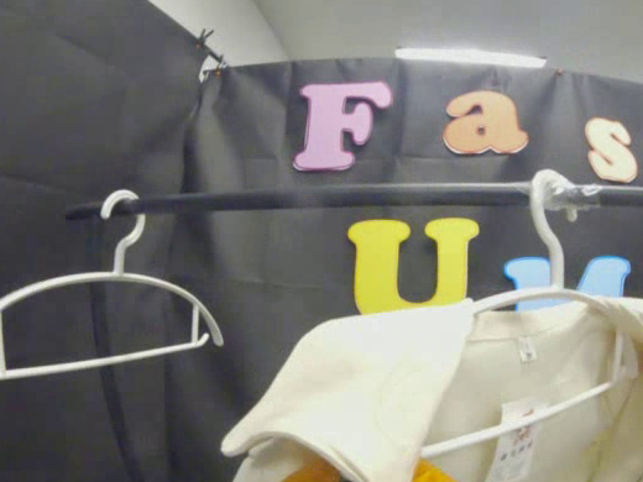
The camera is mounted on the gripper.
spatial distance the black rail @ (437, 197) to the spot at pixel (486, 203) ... 0.04 m
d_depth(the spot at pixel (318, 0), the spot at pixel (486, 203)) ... 2.07 m
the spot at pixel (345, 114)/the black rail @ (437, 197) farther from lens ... The spot at pixel (345, 114)
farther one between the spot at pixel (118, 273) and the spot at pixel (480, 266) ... The spot at pixel (480, 266)
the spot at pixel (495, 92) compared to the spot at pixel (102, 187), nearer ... The spot at pixel (102, 187)
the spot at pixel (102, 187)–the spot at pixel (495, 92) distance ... 1.19 m
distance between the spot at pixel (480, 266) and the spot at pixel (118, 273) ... 0.86 m
